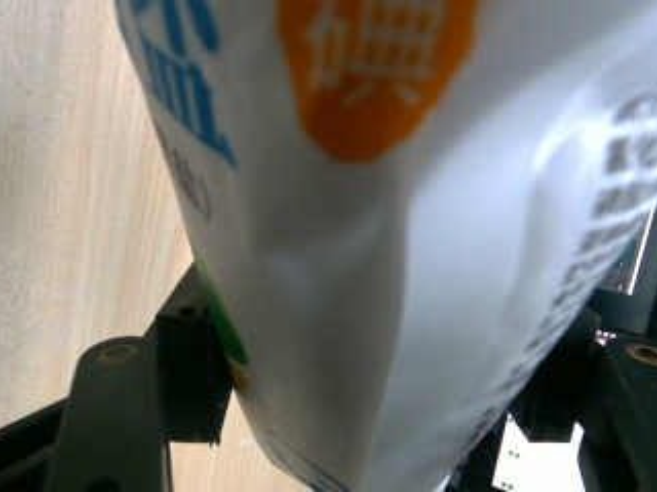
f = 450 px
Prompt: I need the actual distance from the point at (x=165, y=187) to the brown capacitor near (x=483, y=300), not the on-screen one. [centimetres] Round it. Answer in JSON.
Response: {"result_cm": null}

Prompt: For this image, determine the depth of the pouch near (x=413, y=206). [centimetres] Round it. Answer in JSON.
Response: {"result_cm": 4}

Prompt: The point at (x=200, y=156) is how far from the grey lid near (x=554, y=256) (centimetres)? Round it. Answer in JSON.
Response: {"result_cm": null}

